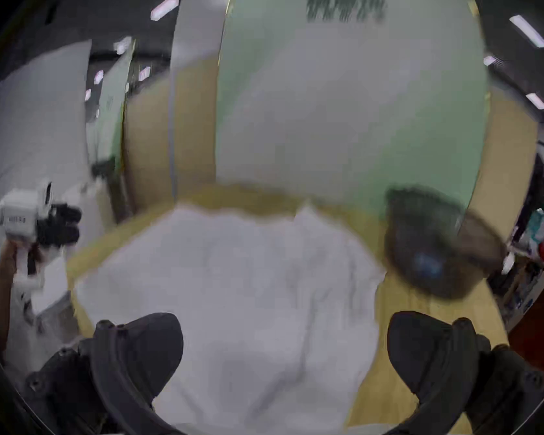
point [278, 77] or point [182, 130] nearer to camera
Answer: point [278, 77]
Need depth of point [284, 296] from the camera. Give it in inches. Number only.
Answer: 12.4
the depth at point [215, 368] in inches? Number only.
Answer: 7.8
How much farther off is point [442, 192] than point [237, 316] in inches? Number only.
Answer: 7.8
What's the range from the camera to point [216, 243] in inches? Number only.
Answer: 18.4
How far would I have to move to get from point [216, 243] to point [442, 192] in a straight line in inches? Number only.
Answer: 30.8
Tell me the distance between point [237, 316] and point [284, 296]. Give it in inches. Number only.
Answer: 3.6
